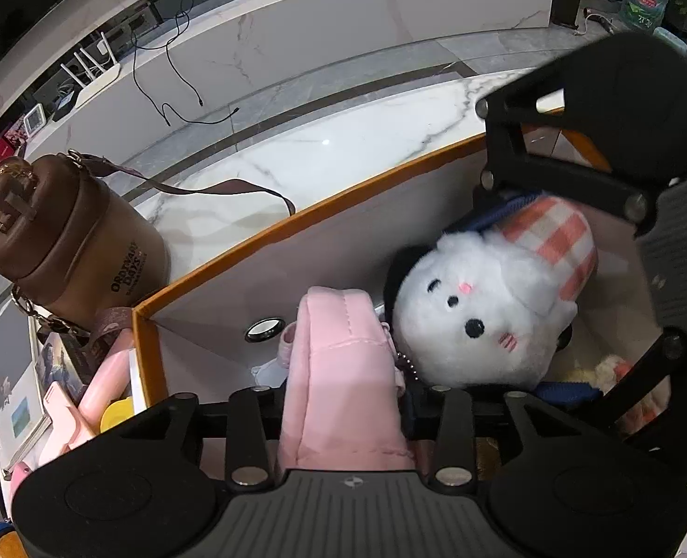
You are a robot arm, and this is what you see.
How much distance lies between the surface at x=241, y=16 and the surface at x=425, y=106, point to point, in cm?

~92.2 centimeters

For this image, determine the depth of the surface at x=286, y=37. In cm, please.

~91.9 centimeters

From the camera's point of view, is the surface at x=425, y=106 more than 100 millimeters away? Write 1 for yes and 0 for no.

1

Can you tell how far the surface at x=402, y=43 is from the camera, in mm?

~1039 millimeters

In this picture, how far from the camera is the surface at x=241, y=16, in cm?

~80.1 centimeters

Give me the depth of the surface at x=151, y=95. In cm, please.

~91.3 centimeters

